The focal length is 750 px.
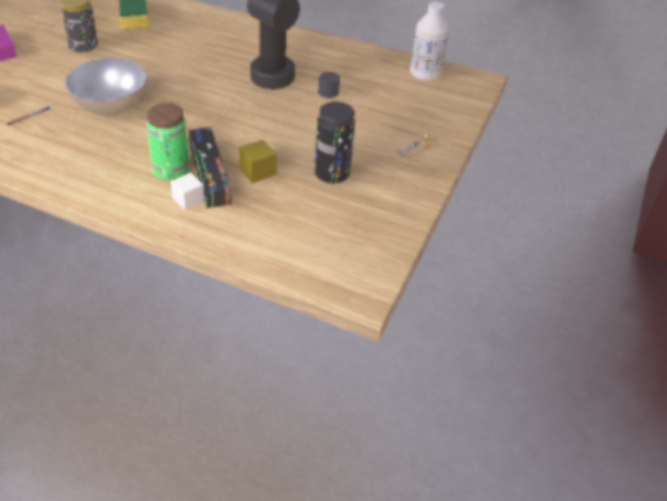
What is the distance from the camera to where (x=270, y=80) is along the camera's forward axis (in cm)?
148.2

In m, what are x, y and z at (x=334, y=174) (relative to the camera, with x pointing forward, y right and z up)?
(1.279, -0.002, 0.130)

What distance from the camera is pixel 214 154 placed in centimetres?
128.2

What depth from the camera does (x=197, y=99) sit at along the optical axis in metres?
1.463

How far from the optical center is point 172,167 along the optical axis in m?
1.257

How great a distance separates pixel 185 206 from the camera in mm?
1223

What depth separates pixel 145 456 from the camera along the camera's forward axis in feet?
5.842

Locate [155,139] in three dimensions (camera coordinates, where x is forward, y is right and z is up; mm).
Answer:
(1216, -296, 184)

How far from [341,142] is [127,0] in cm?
76.8

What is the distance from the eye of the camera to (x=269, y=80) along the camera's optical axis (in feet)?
4.863

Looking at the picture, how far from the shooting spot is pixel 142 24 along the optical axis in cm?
164.9
